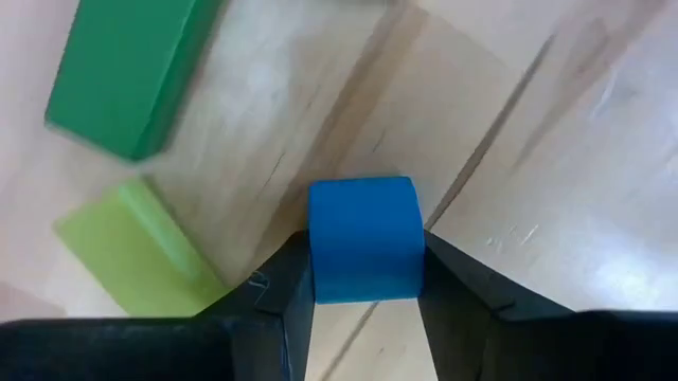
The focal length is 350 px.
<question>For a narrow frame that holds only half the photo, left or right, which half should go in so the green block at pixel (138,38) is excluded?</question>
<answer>Right</answer>
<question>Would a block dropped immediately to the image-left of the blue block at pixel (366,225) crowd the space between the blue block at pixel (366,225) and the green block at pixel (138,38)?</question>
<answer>Yes</answer>
